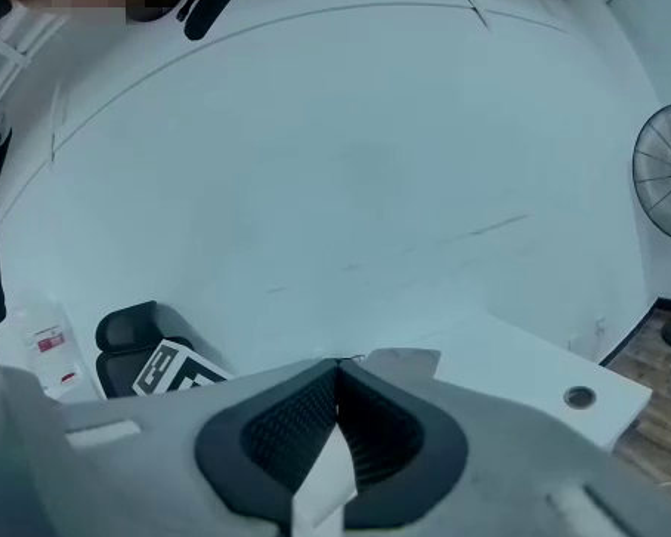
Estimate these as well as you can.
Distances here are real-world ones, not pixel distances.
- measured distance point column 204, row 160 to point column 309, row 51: 22.6 inches
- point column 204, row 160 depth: 26.7 inches
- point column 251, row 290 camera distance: 28.9 inches
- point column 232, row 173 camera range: 27.0 inches
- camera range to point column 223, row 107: 25.7 inches
